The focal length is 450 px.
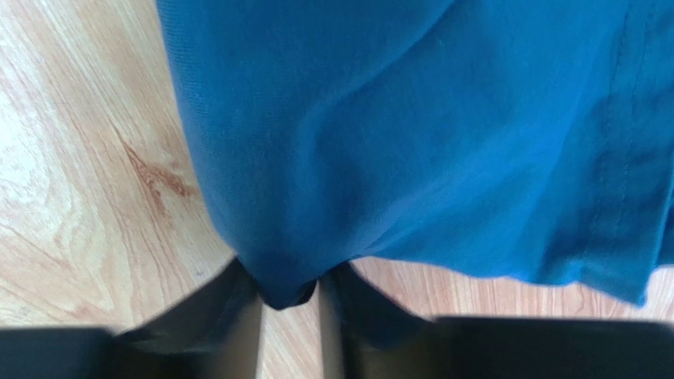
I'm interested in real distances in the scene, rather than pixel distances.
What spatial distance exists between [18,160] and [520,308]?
0.731 ft

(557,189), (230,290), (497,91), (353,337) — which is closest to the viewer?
(353,337)

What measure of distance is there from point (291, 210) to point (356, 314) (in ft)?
0.151

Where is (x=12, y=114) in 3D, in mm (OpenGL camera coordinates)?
(-82, 19, -103)

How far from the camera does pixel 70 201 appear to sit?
0.118 metres

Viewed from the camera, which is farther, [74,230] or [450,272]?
[450,272]

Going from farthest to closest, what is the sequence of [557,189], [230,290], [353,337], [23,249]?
[557,189] > [23,249] > [230,290] > [353,337]

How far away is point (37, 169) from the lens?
11.1cm

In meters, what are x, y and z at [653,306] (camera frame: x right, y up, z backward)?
(0.186, -0.069, -0.281)

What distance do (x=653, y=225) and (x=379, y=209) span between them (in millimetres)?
138

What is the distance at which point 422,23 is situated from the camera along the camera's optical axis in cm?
13.0

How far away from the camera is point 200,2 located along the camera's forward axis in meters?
0.105

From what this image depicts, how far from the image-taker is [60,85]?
0.105 m

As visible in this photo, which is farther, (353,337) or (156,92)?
(156,92)

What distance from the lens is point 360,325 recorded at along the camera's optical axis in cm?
8.0

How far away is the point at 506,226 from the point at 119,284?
145mm

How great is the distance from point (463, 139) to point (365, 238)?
0.150 feet

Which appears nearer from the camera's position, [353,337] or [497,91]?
[353,337]

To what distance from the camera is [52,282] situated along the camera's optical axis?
0.127 metres

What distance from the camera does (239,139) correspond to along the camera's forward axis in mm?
117

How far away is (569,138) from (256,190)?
129 millimetres

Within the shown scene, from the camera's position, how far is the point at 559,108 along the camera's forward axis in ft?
0.557

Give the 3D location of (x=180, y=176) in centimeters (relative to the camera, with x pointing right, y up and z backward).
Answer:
(-4.7, 0.4, -12.9)
